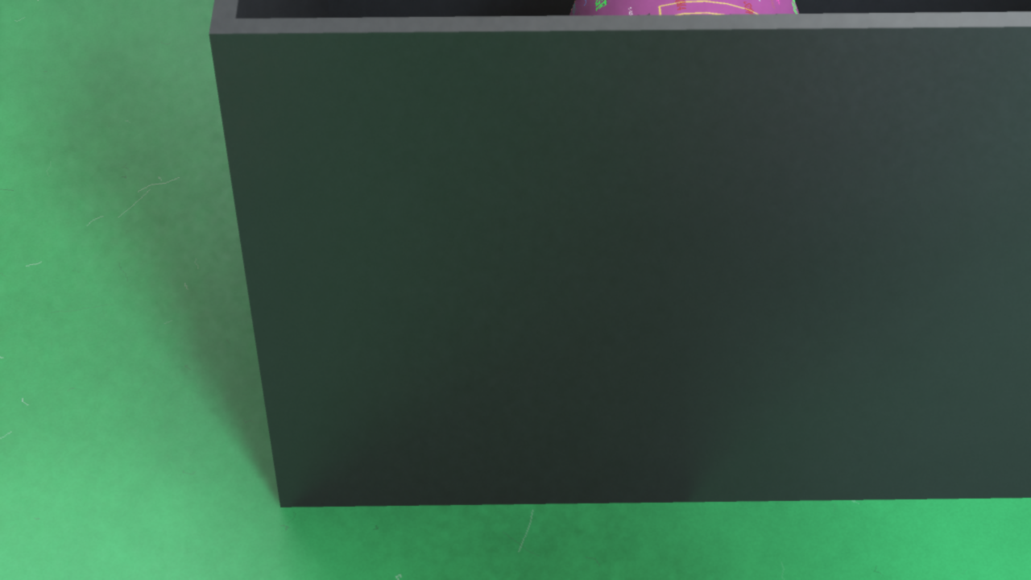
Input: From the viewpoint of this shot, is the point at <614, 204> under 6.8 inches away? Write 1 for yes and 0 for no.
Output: 0
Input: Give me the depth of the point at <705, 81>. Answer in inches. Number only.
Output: 15.8
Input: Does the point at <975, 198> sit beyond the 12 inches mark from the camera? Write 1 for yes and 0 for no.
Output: 1
